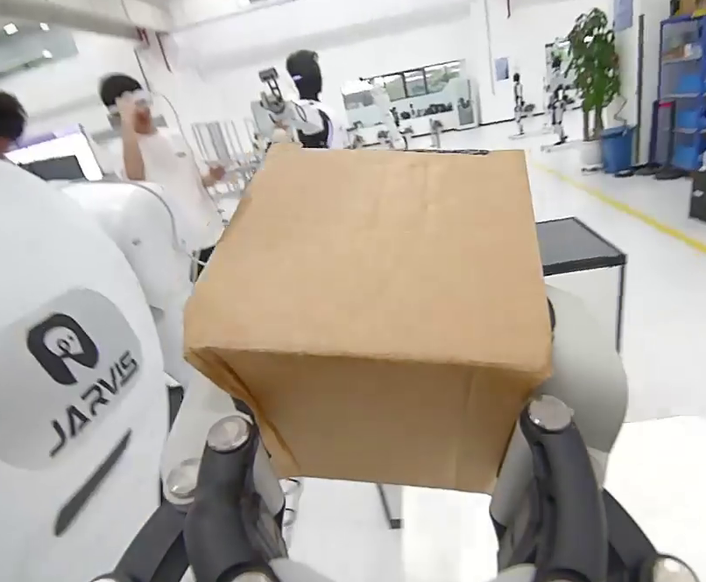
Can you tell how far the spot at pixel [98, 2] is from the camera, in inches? Roughly 234.2 inches.
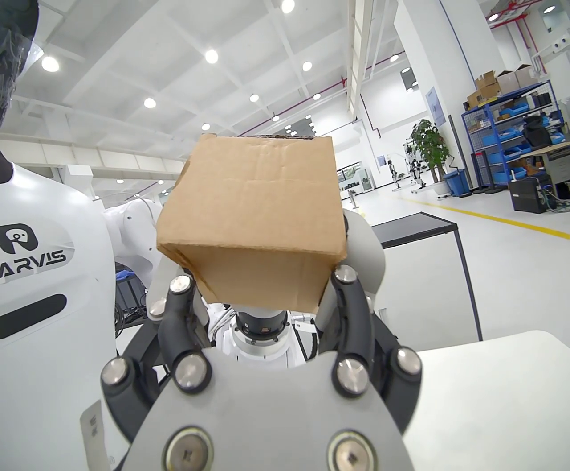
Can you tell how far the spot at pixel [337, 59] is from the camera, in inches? Roughly 224.5 inches.
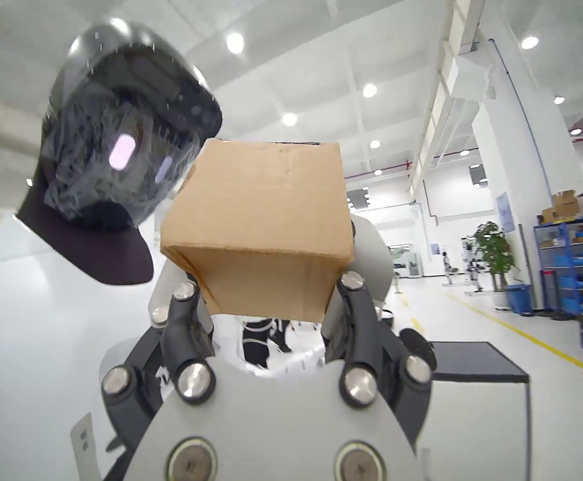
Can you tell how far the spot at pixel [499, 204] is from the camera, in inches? Roughly 172.7 inches.
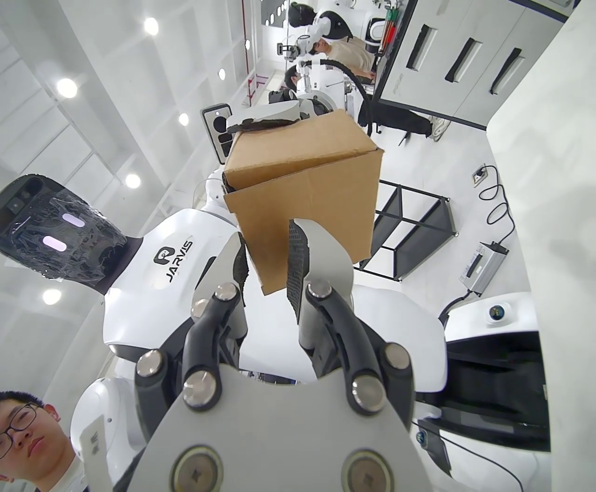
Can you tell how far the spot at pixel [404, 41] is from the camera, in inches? Roughly 25.0 inches.
